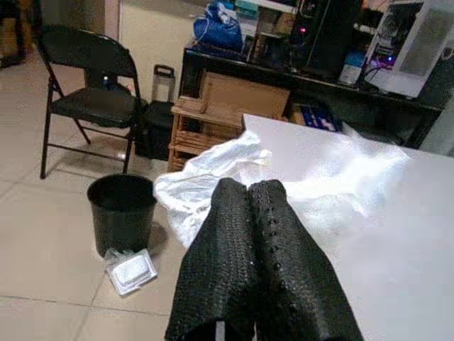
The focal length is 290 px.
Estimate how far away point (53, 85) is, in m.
1.226
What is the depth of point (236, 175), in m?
0.135
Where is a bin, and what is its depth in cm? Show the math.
Pixel: (115, 219)
Opposite edges: (92, 218), (153, 208)
Span in the image = sqrt((153 - 92)^2 + (218 - 208)^2) = 62 px
True span ≈ 19.5 cm
Depth = focal length * true span / span in the image = 290 * 19.5 / 62 = 91.2 cm
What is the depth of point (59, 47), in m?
1.113
